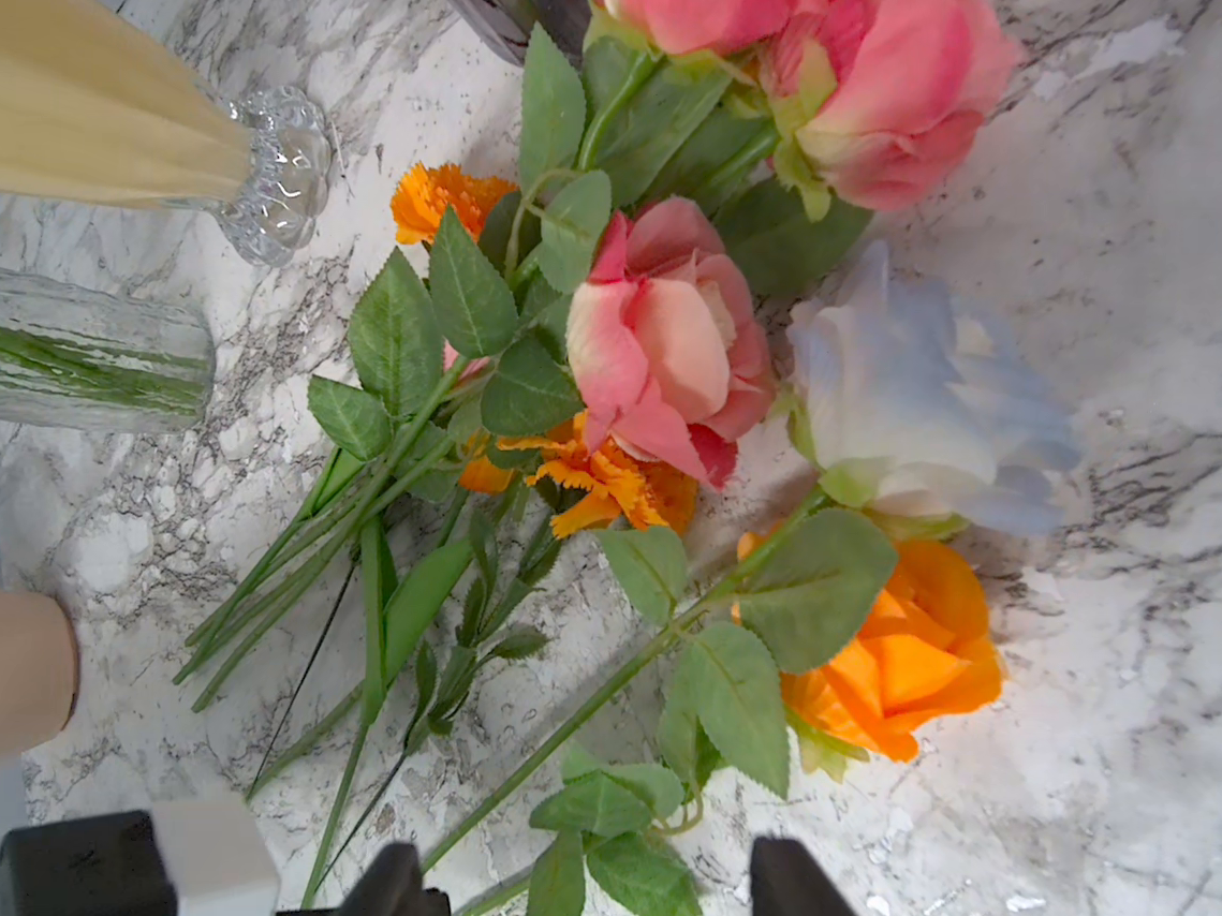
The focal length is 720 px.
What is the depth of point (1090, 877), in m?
0.195
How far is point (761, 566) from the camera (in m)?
0.205
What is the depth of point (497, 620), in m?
0.284
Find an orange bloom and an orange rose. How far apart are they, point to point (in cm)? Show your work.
Orange bloom: pixel (647, 491), depth ≈ 22.3 cm
Orange rose: pixel (919, 665), depth ≈ 18.0 cm
Gap across the image ≈ 7.5 cm
Depth gap = 22.3 - 18.0 = 4.3 cm
Straight-line distance = √(gap across the image² + depth gap²) = √(7.5² + 4.3²) = 8.6 cm
